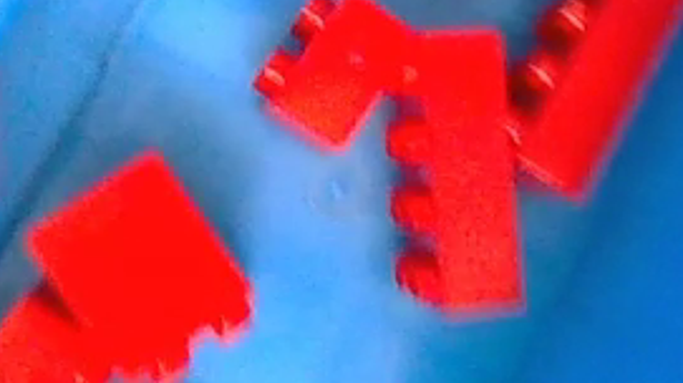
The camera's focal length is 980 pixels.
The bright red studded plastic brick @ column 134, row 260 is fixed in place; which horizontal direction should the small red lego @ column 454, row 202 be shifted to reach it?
left

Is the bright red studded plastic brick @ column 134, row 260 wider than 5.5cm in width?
No.

